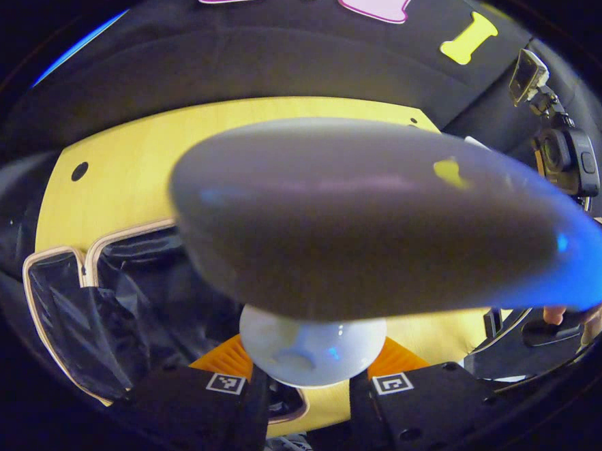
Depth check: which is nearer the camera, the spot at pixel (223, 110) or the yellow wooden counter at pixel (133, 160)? The yellow wooden counter at pixel (133, 160)
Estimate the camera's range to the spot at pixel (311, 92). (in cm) Roughly 44.6 cm
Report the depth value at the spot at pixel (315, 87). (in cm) Roughly 42.4 cm
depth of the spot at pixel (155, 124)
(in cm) Roughly 36.0 cm
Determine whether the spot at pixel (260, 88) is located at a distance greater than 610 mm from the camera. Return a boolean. False
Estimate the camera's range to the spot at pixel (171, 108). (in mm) Roughly 364 mm
